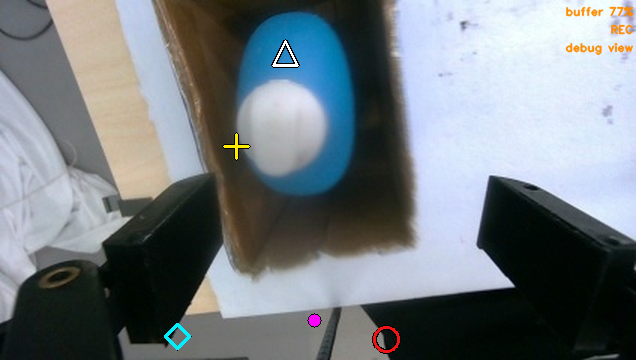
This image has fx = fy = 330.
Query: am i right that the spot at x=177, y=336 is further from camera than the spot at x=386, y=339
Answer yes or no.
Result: yes
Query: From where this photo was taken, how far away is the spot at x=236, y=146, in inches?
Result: 7.2 inches
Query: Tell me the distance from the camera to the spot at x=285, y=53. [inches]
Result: 5.3 inches
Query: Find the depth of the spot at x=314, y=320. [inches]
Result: 43.8 inches
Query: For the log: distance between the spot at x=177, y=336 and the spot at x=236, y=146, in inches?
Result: 51.3 inches
